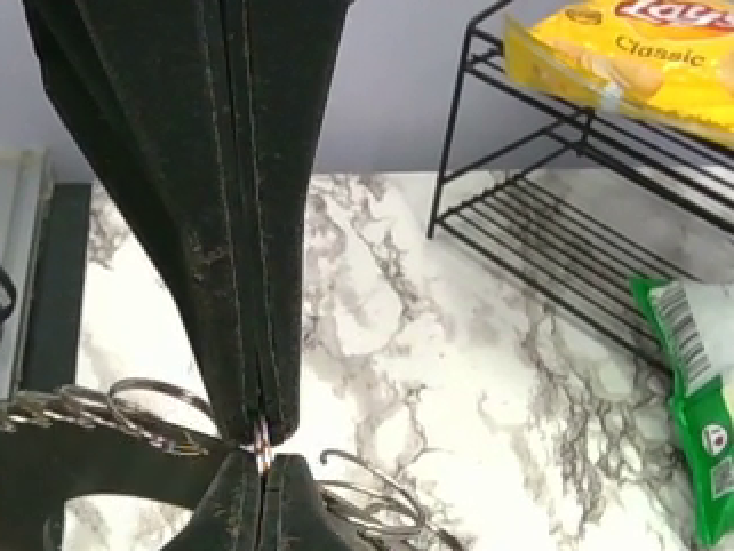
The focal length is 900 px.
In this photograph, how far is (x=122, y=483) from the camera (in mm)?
163

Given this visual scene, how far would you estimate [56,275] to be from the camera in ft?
2.08

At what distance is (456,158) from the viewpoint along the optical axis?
80.5 cm

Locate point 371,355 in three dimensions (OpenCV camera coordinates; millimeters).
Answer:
(2, 54, 597)

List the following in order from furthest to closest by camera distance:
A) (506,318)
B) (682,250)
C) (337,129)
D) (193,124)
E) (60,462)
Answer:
(337,129), (682,250), (506,318), (60,462), (193,124)

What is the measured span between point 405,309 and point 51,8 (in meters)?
0.51

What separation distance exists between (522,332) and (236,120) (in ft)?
1.74

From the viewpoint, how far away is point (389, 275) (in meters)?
0.66

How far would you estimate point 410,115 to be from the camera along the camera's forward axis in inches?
30.63

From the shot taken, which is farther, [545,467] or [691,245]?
[691,245]

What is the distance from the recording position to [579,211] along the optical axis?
2.446 ft

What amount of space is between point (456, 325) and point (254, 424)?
0.49m

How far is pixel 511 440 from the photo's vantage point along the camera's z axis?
1.804 ft

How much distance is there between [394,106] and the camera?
2.522 feet

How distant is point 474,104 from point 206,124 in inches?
26.90

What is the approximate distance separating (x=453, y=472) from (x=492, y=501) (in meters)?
0.03

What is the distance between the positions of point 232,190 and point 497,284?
1.831 feet

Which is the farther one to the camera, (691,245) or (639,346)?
(691,245)

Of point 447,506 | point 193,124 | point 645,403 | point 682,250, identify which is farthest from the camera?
point 682,250

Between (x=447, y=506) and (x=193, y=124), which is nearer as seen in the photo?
(x=193, y=124)

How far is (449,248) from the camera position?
69.6cm

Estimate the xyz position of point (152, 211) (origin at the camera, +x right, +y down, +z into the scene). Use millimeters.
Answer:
(-36, -10, 148)

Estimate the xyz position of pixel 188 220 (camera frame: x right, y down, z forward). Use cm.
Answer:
(-2.4, -0.7, 12.2)
